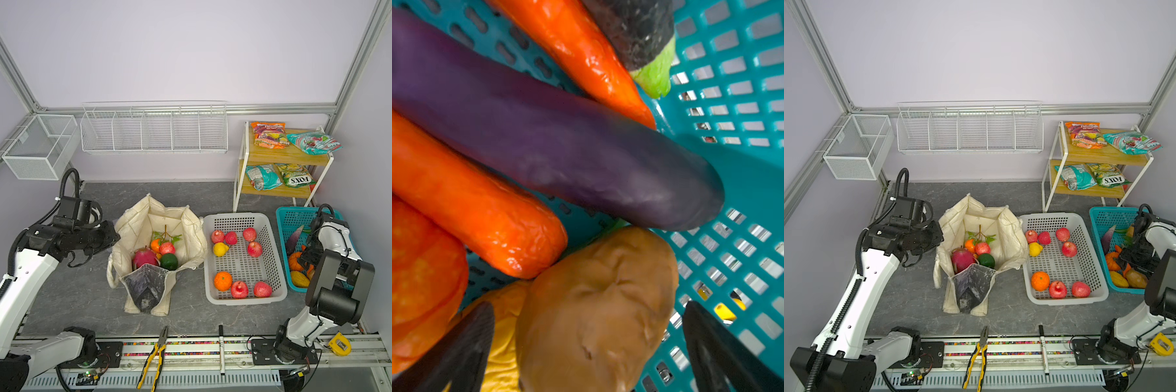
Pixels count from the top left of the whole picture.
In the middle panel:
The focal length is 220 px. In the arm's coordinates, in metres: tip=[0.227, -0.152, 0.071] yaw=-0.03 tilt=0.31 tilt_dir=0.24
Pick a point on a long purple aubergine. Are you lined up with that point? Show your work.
Long purple aubergine: at (525, 135)
Going straight down, the gripper lands at: (585, 314)
Gap right in the image: about -0.017 m
Gap up in the image: about 0.070 m
Image right, in the arm's axes = (cos(yaw), sin(yaw)) = (cos(-0.03), sin(-0.03)) = (1.000, -0.030)
Image up, in the arm's axes = (-sin(yaw), cos(yaw)) = (0.030, 1.000)
Move = gap right * image right + gap up * image up = -0.017 * (1.000, -0.030) + 0.070 * (0.030, 1.000) = (-0.015, 0.071) m
Target = tip + move = (0.227, -0.152) + (-0.015, 0.071) = (0.212, -0.081) m
Distance to move = sqrt((-0.015)^2 + 0.071^2) = 0.073 m
Lined up (within 0.02 m)? 0.073 >= 0.02, so no
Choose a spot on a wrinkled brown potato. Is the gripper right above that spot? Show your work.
Wrinkled brown potato: at (597, 316)
Going straight down, the gripper lands at: (585, 314)
Gap right in the image: about -0.001 m
Gap up in the image: about 0.017 m
Image right, in the arm's axes = (cos(yaw), sin(yaw)) = (cos(-0.03), sin(-0.03)) = (1.000, -0.030)
Image up, in the arm's axes = (-sin(yaw), cos(yaw)) = (0.030, 1.000)
Move = gap right * image right + gap up * image up = -0.001 * (1.000, -0.030) + 0.017 * (0.030, 1.000) = (0.000, 0.017) m
Target = tip + move = (0.227, -0.152) + (0.000, 0.017) = (0.227, -0.135) m
Distance to move = sqrt(0.000^2 + 0.017^2) = 0.017 m
Lined up (within 0.02 m)? 0.017 < 0.02, so yes
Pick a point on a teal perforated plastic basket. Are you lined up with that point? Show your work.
Teal perforated plastic basket: at (781, 176)
Going straight down, the gripper lands at: (585, 314)
Gap right in the image: about 0.110 m
Gap up in the image: about 0.045 m
Image right, in the arm's axes = (cos(yaw), sin(yaw)) = (cos(-0.03), sin(-0.03)) = (1.000, -0.030)
Image up, in the arm's axes = (-sin(yaw), cos(yaw)) = (0.030, 1.000)
Move = gap right * image right + gap up * image up = 0.110 * (1.000, -0.030) + 0.045 * (0.030, 1.000) = (0.111, 0.042) m
Target = tip + move = (0.227, -0.152) + (0.111, 0.042) = (0.338, -0.110) m
Distance to move = sqrt(0.111^2 + 0.042^2) = 0.119 m
Lined up (within 0.02 m)? 0.119 >= 0.02, so no
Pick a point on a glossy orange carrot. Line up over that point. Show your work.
Glossy orange carrot: at (407, 162)
Going straight down, the gripper lands at: (585, 314)
Gap right in the image: about -0.059 m
Gap up in the image: about 0.061 m
Image right, in the arm's axes = (cos(yaw), sin(yaw)) = (cos(-0.03), sin(-0.03)) = (1.000, -0.030)
Image up, in the arm's axes = (-sin(yaw), cos(yaw)) = (0.030, 1.000)
Move = gap right * image right + gap up * image up = -0.059 * (1.000, -0.030) + 0.061 * (0.030, 1.000) = (-0.057, 0.063) m
Target = tip + move = (0.227, -0.152) + (-0.057, 0.063) = (0.170, -0.089) m
Distance to move = sqrt((-0.057)^2 + 0.063^2) = 0.085 m
Lined up to begin with (within 0.02 m)? 0.085 >= 0.02, so no
